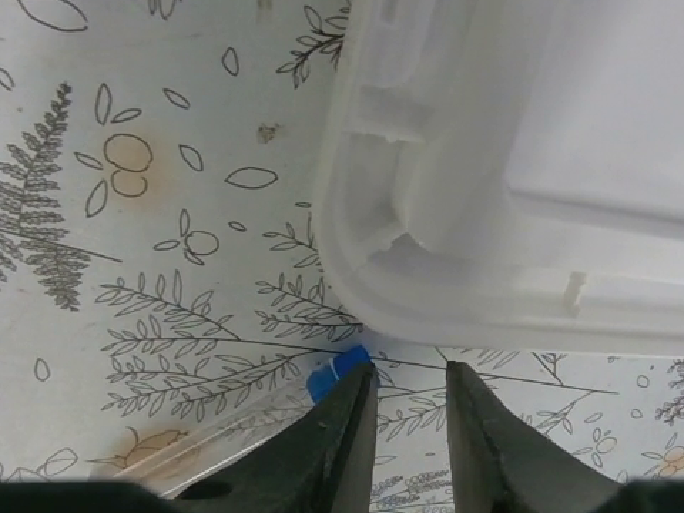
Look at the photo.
Distance from camera to the point at (250, 260): does it exceed 6.7 centimetres?
A: Yes
B: No
A

What distance separates the point at (144, 512) from the camera?
A: 6.3 centimetres
B: 3.4 centimetres
B

what's the real distance the point at (319, 308) to the point at (156, 335)
A: 2.4 centimetres
B: 1.0 centimetres
C: 1.5 centimetres
D: 3.9 centimetres
D

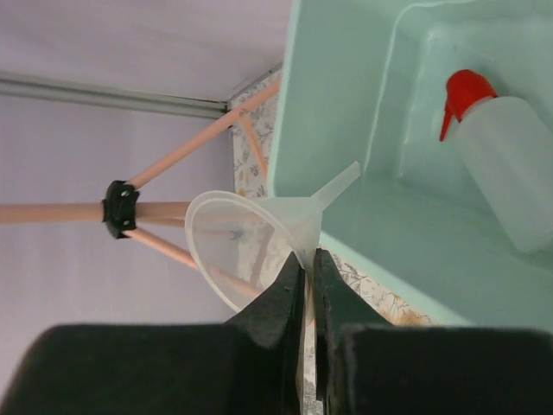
Distance from camera to the point at (416, 233): does it exceed 20 centimetres?
A: No
B: Yes
B

What distance separates the point at (308, 35) from the camera?
A: 21.1 centimetres
B: 30.2 centimetres
B

what's the real distance the point at (28, 124) to the point at (238, 278)
A: 37.5 centimetres
B: 63.4 centimetres
C: 107.2 centimetres
D: 181.3 centimetres
B

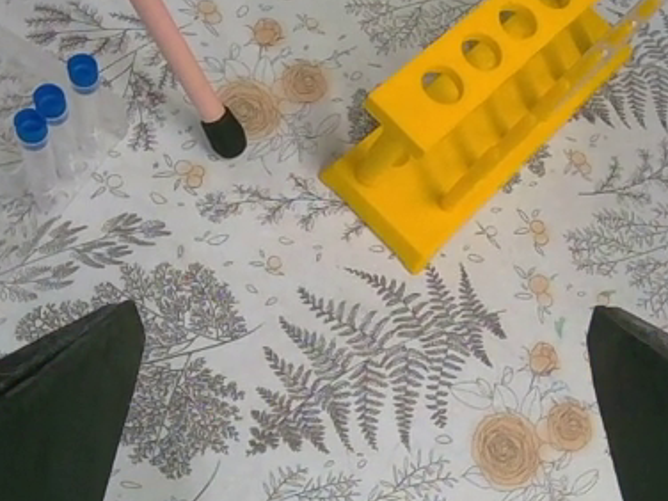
Distance from camera to the point at (331, 194): does it exceed 90 centimetres?
A: No
B: Yes
A

What distance separates the point at (214, 286) from the camera?
A: 40.0 centimetres
B: 20.7 centimetres
C: 77.6 centimetres
D: 10.7 centimetres
A

what's the real distance the point at (397, 443) to the point at (485, 436)
A: 10.9 centimetres
B: 1.1 centimetres
C: 5.0 centimetres
D: 2.3 centimetres
C

